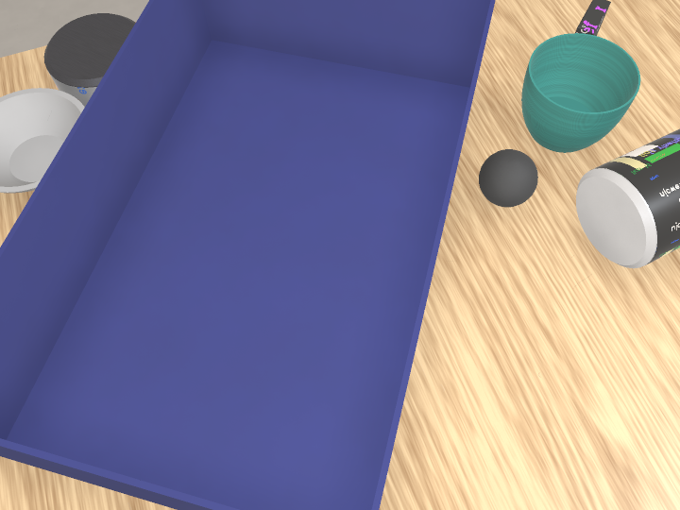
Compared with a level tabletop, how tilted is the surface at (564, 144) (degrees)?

72

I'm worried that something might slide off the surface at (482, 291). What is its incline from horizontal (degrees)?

0

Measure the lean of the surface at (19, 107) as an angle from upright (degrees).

38

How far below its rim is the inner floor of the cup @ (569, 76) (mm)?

56

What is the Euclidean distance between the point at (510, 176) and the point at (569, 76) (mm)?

130

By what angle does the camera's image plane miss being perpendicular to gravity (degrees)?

29

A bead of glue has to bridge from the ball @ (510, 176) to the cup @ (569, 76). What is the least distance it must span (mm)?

27

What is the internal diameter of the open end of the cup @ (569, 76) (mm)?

77

